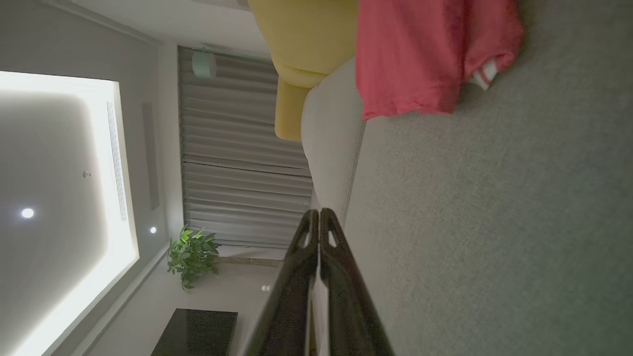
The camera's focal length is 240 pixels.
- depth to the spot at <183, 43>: 118.2in
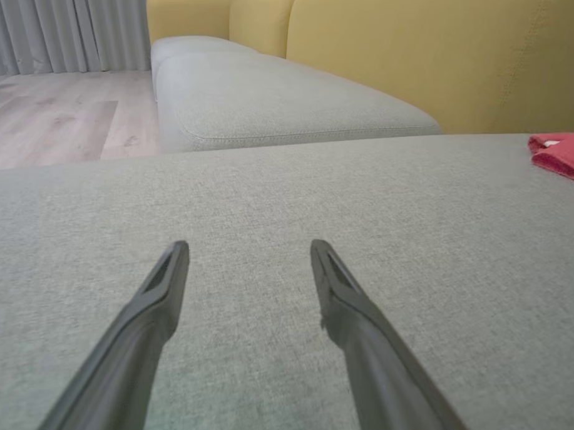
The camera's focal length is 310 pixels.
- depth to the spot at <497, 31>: 23.8in
